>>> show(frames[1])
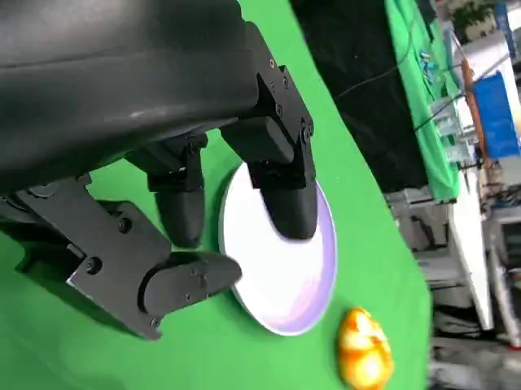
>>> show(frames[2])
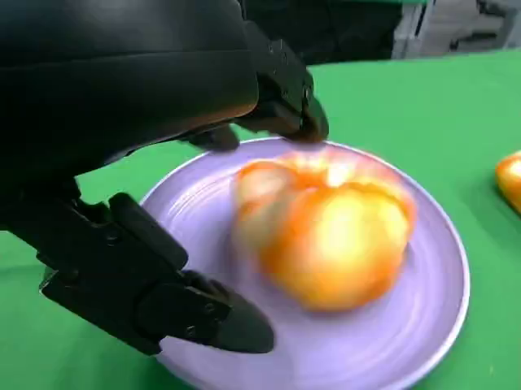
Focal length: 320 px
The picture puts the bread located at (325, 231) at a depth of 0.15 metres.
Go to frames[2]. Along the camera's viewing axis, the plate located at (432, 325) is 0.16 metres out.
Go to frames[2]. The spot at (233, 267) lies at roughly 0.20 metres from the camera.
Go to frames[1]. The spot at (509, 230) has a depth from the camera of 2.56 metres.
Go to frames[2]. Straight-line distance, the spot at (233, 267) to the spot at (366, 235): 0.08 metres.
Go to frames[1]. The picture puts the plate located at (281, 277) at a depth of 0.36 metres.
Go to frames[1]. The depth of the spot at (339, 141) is 0.58 metres.
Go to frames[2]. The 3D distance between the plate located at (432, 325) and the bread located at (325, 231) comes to 0.07 metres.
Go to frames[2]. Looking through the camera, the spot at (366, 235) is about 0.16 metres away.
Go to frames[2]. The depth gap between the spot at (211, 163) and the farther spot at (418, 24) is 0.52 metres.
